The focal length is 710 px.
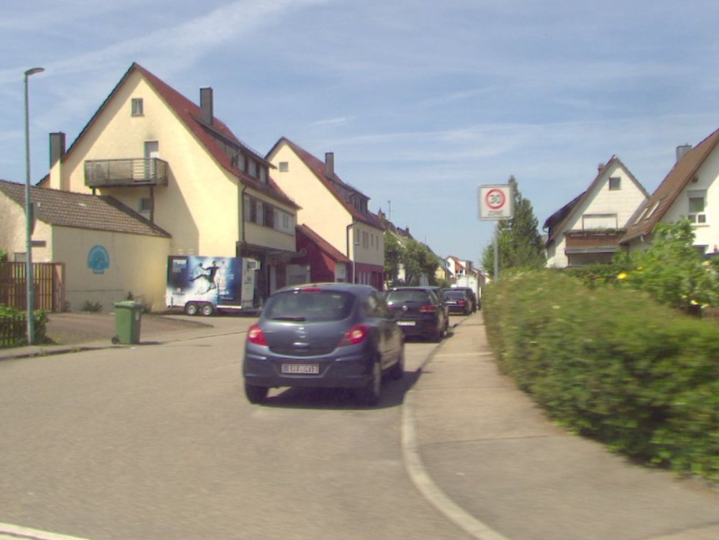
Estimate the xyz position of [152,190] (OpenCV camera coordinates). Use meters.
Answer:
(-10.47, -3.84, 35.51)

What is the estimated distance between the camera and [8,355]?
14434 millimetres

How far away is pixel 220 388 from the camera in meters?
10.2

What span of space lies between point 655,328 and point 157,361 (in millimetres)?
11048

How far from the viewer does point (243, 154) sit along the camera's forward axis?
39.2 m

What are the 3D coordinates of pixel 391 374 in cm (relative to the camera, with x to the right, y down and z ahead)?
(49, 156, 1103)

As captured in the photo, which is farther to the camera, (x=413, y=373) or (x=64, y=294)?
(x=64, y=294)

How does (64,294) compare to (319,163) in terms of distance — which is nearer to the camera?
(64,294)

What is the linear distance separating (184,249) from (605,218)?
2681 cm

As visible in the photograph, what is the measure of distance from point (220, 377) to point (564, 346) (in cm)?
688

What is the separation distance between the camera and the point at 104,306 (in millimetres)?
30124

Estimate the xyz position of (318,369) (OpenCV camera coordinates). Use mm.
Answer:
(-488, 1131, 8391)

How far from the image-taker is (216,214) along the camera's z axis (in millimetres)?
34971

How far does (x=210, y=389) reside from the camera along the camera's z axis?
403 inches

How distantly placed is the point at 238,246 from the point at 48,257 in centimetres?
955

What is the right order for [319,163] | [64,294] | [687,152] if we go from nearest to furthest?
[64,294] → [687,152] → [319,163]

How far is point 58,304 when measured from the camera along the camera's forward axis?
26.4m

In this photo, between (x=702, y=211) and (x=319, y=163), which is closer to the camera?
(x=702, y=211)

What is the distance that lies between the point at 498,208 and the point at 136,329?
1019 cm

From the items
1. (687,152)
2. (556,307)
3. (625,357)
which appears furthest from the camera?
(687,152)

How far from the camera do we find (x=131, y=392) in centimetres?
982

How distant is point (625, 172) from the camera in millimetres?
45248

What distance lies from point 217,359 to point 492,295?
20.1ft
